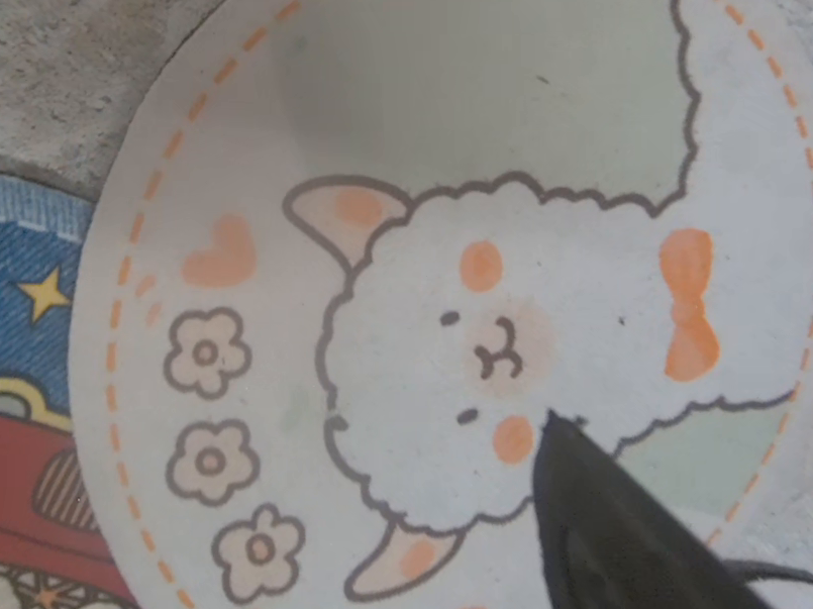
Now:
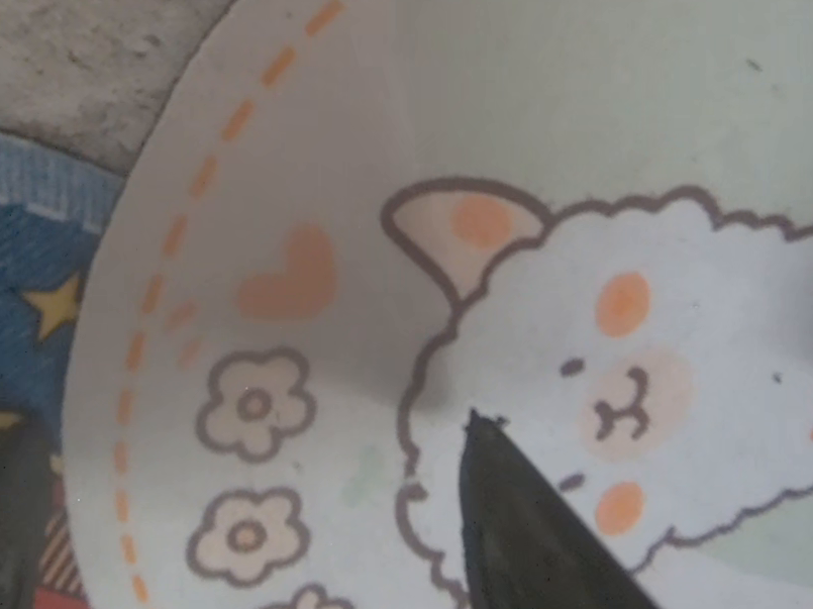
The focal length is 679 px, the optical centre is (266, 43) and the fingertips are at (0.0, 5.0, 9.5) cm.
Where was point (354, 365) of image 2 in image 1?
[277, 319]
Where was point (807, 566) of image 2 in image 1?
[692, 491]
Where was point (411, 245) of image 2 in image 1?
[308, 227]
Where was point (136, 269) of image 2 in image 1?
[112, 253]
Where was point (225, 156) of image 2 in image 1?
[167, 169]
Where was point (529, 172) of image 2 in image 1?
[389, 168]
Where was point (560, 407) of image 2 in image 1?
[446, 351]
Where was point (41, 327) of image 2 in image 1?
[34, 310]
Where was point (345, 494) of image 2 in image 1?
[283, 424]
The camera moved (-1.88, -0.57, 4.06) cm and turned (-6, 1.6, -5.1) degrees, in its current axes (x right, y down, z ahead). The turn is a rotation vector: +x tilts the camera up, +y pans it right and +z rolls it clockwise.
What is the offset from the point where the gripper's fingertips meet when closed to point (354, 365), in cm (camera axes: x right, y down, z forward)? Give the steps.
In image 1: (277, 319)
Lens distortion: small
With the camera's turn undone = (277, 319) rotated by (6, -1.6, 5.1) degrees = (237, 238)
Parallax in y = 238 - 365 = -127 px
Pixels from centre = 238 - 43 = 195 px
Depth = (focal length * move down - pixels from centre * move ahead) / parallax = (679 * (-0.57) - 195 * 4.06) / (-127) = (-387.03 - 791.7) / (-127) = -1178.73 / (-127) = 9.3 cm
Right of the camera ~ 1.2 cm
Down from the camera ~ 4.1 cm
Offset = (right, down, depth) - fingertips = (1.2, 4.1, 9.3) - (0.0, 5.0, 9.5) = (1.2, -0.9, -0.2) cm
Between the fingers? yes
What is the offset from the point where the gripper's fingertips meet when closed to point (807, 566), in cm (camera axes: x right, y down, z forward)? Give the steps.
In image 1: (692, 491)
Lens distortion: small
With the camera's turn undone = (692, 491) rotated by (6, -1.6, 5.1) degrees = (606, 421)
Parallax in x = 606 - 807 = -201 px
Pixels from centre = 606 - 266 = 340 px
Depth = (focal length * move right - pixels from centre * move ahead) / parallax = (679 * (-1.88) - 340 * 4.06) / (-201) = (-1276.52 - 1380.4) / (-201) = -2656.92 / (-201) = 13.2 cm
Right of the camera ~ 10.6 cm
Down from the camera ~ 9.5 cm
Offset = (right, down, depth) - fingertips = (10.6, 9.5, 13.2) - (0.0, 5.0, 9.5) = (10.6, 4.5, 3.7) cm
Between the fingers? no
